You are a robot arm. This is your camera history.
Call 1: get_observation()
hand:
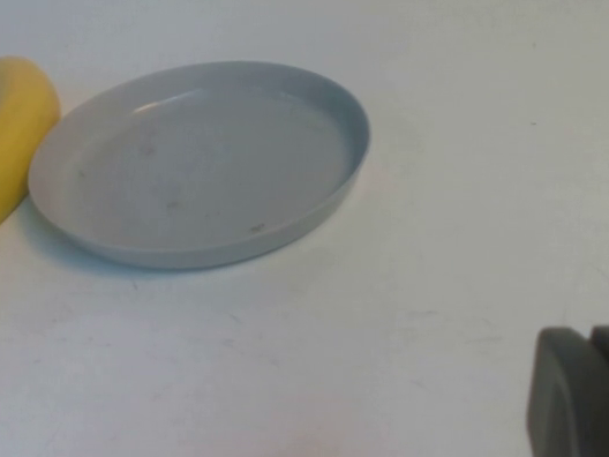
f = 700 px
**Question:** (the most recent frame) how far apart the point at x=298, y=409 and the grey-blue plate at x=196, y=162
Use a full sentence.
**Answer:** The distance separating the point at x=298, y=409 and the grey-blue plate at x=196, y=162 is roughly 190 mm.

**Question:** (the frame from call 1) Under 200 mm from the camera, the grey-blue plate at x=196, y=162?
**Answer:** no

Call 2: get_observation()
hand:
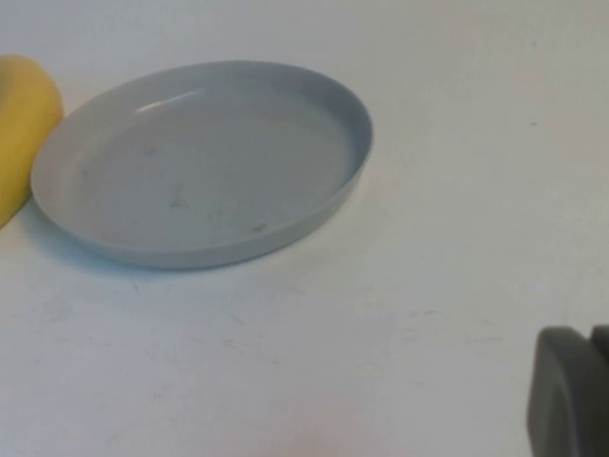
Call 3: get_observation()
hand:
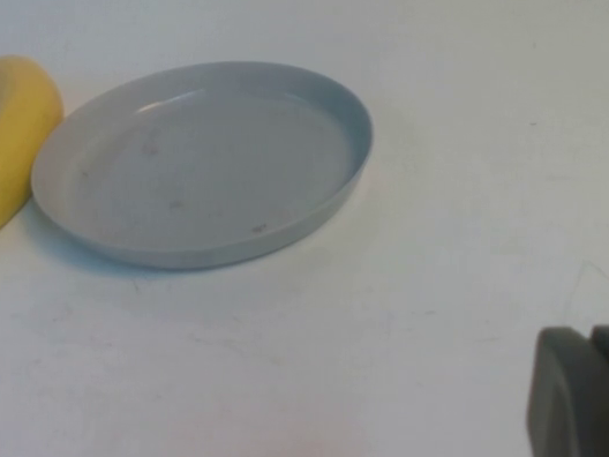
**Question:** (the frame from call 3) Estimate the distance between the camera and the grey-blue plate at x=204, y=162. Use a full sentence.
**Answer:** The grey-blue plate at x=204, y=162 has a depth from the camera of 422 mm.

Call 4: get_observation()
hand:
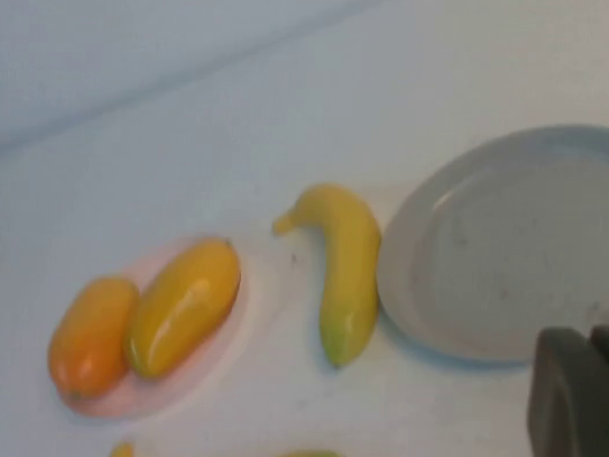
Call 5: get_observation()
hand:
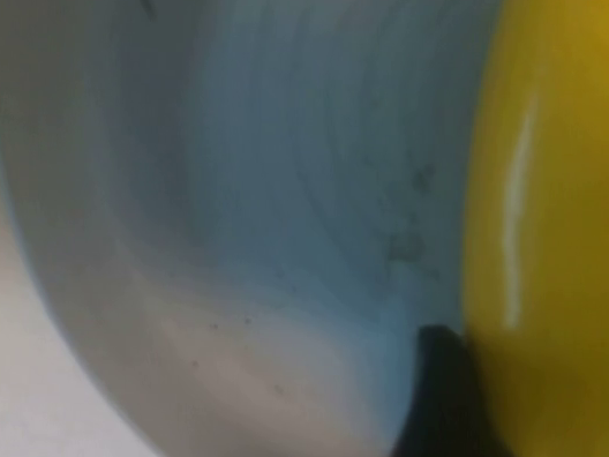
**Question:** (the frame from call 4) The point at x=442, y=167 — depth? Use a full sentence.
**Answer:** The camera sees the point at x=442, y=167 at a depth of 521 mm.

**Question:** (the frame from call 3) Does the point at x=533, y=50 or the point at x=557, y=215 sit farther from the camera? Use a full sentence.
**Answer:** Depth comparison of the point at x=533, y=50 and the point at x=557, y=215: the farther is the point at x=533, y=50.

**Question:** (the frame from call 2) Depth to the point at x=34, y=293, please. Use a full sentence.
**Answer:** The point at x=34, y=293 has a depth from the camera of 354 mm.

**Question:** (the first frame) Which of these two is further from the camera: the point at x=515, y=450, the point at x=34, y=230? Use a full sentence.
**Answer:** Of the point at x=515, y=450 and the point at x=34, y=230, the one sitting further away is the point at x=34, y=230.

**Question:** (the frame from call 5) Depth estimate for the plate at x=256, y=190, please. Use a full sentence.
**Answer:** The range from the camera to the plate at x=256, y=190 is 155 mm.

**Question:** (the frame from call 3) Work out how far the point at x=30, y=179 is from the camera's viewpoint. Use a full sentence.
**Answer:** The point at x=30, y=179 has a depth from the camera of 413 mm.

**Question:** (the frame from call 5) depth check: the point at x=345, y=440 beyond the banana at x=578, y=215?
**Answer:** yes

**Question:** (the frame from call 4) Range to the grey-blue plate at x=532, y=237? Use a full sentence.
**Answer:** The photo places the grey-blue plate at x=532, y=237 at a depth of 449 mm.

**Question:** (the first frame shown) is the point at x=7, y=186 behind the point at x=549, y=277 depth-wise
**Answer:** yes

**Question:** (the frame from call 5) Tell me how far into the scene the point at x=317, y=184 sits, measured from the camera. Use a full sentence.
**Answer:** The distance between the lens and the point at x=317, y=184 is 155 mm.

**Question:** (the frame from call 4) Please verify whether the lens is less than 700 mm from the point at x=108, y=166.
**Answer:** no

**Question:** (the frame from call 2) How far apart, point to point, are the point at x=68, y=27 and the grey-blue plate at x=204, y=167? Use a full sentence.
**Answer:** Taking depth into account, the point at x=68, y=27 and the grey-blue plate at x=204, y=167 are 274 mm apart.

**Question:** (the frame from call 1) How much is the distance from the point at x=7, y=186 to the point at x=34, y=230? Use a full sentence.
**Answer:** The 3D distance between the point at x=7, y=186 and the point at x=34, y=230 comes to 29 mm.

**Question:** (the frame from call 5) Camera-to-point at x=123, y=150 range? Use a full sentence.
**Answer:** The range from the camera to the point at x=123, y=150 is 155 mm.

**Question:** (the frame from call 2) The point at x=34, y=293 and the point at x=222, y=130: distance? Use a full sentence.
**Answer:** The segment joining the point at x=34, y=293 and the point at x=222, y=130 has a length of 154 mm.

